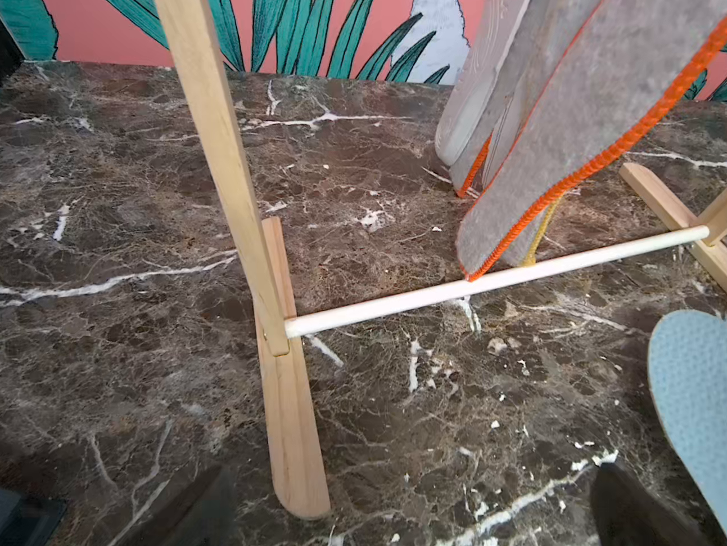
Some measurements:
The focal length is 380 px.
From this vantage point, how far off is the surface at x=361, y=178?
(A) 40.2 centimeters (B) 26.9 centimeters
A
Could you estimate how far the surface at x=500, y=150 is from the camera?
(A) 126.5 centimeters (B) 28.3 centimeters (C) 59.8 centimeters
B
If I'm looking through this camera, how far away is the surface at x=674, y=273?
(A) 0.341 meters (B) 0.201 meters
A
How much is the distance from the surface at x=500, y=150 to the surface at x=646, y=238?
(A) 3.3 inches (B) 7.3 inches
B
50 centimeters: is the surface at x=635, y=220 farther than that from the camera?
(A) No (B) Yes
A
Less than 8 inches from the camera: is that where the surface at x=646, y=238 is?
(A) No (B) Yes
A
